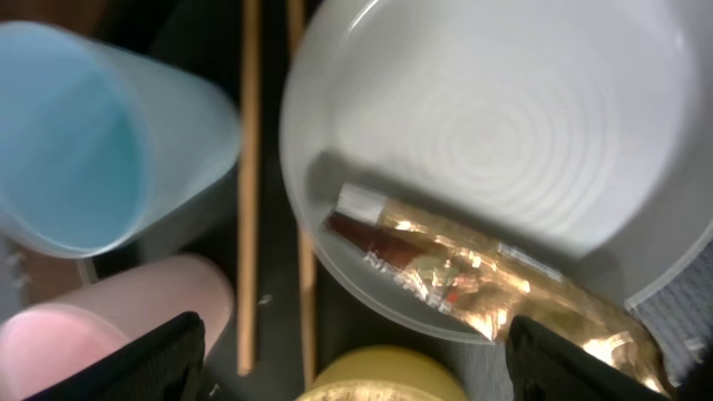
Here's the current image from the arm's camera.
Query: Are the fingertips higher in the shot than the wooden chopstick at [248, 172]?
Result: no
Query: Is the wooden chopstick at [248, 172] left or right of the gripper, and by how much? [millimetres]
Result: left 58 millimetres
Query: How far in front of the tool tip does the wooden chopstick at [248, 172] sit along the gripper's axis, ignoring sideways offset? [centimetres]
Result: 11.4 centimetres
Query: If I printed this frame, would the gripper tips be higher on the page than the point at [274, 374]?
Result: yes
